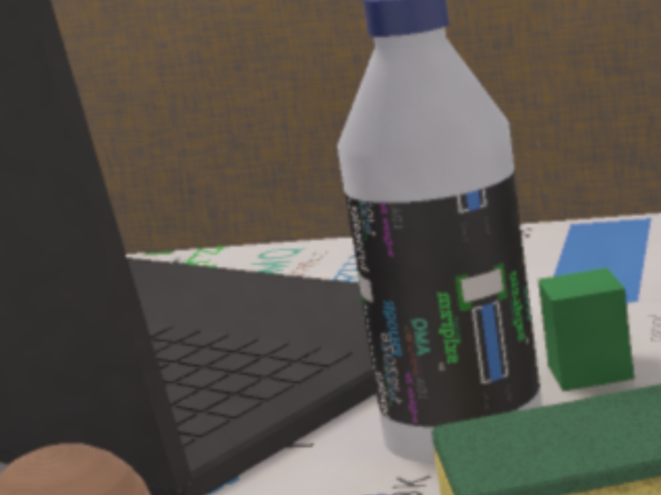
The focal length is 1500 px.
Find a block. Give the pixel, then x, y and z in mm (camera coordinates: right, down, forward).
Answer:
[587,328], at (104, 33, 603)

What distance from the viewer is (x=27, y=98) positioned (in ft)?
1.69

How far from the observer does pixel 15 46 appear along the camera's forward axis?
50.9 centimetres

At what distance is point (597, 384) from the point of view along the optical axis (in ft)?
2.00

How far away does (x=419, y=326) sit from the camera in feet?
1.79

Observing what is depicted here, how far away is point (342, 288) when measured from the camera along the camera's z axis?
751mm

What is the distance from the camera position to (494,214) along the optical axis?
21.30 inches

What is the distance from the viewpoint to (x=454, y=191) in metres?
0.53

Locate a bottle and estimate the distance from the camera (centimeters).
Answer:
(436,230), 53.5 centimeters

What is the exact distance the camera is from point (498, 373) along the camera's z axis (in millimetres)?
553
